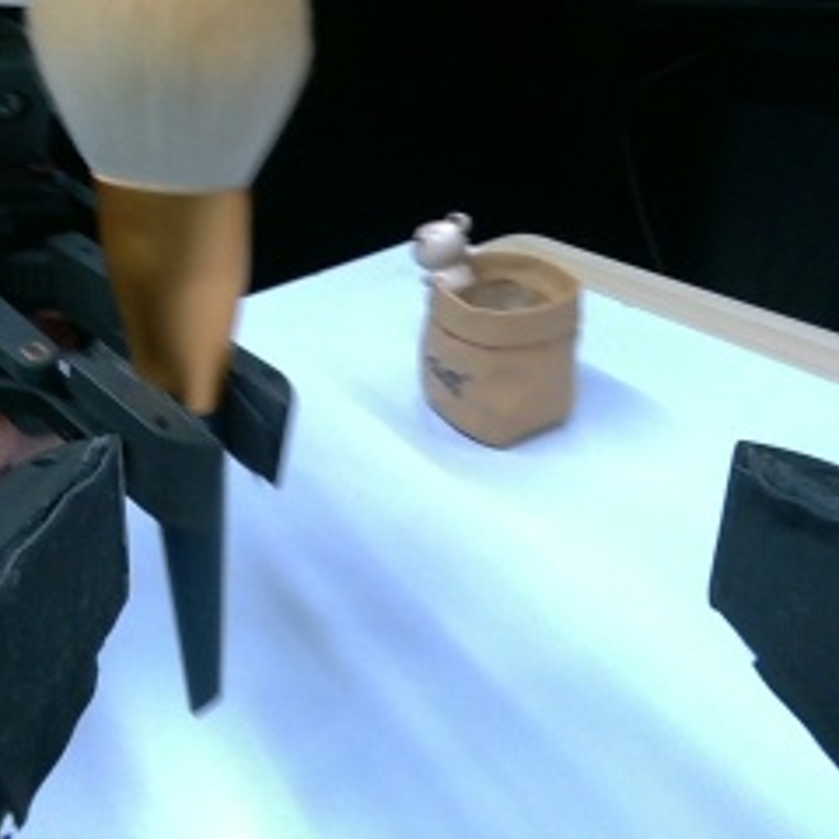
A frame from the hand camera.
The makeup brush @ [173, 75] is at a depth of 11 centimetres.
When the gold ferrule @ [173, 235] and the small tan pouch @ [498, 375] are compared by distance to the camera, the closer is the gold ferrule.
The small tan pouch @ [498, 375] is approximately 7 centimetres in width.
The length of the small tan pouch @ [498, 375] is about 10 centimetres.
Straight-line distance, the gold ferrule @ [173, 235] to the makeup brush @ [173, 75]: 4 centimetres.
